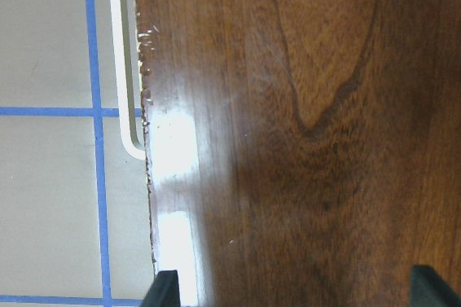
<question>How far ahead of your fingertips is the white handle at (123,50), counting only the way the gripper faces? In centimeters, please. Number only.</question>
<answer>13.2</answer>
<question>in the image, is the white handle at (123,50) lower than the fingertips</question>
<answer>no</answer>
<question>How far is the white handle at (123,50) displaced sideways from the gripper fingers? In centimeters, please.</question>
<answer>left by 11.7</answer>
